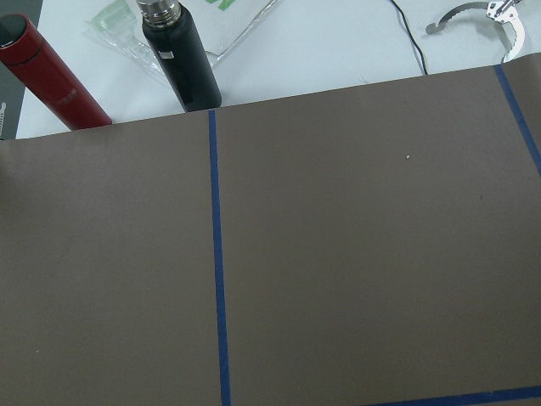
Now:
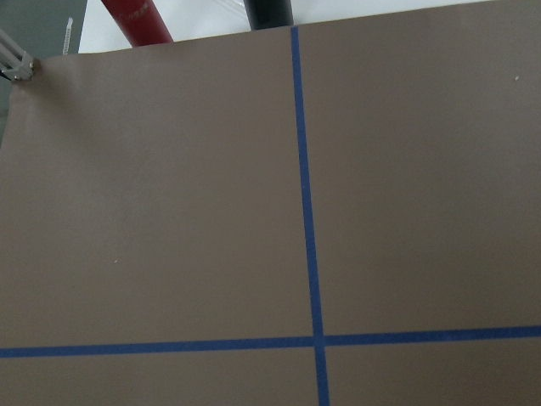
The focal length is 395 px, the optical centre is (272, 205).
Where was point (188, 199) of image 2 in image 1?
[108, 283]
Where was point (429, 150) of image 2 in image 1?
[330, 228]
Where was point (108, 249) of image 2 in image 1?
[31, 336]
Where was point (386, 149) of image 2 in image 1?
[292, 228]
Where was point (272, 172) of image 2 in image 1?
[187, 254]
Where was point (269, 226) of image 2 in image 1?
[184, 308]
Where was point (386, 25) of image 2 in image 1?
[294, 108]
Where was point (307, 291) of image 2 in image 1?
[217, 373]
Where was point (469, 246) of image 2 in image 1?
[365, 322]
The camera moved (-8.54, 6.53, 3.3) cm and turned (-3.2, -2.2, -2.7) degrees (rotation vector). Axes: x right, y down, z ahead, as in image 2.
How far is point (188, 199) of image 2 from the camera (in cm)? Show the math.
In image 1: (108, 283)
Lens distortion: small
Without the rotation = (108, 283) rotated by (3.2, 2.2, 2.7) degrees = (124, 252)
Disparity in x = 124 − 188 = -64 px
Pixels from centre = 124 − 272 = -148 px
Depth = (focal length × move right − pixels from centre × move ahead) ÷ disparity = (395 × (-8.54) − (-148) × 3.3) ÷ (-64) = (-3373.3 − (-488.4)) ÷ (-64) = -2884.9 ÷ (-64) = 45.1 cm
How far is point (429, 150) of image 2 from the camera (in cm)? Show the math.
In image 1: (330, 228)
Lens distortion: small
Without the rotation = (330, 228) rotated by (3.2, 2.2, 2.7) degrees = (345, 209)
Disparity in x = 345 − 429 = -84 px
Pixels from centre = 345 − 272 = 73 px
Depth = (focal length × move right − pixels from centre × move ahead) ÷ disparity = (395 × (-8.54) − 73 × 3.3) ÷ (-84) = (-3373.3 − 240.9) ÷ (-84) = -3614.2 ÷ (-84) = 43.0 cm
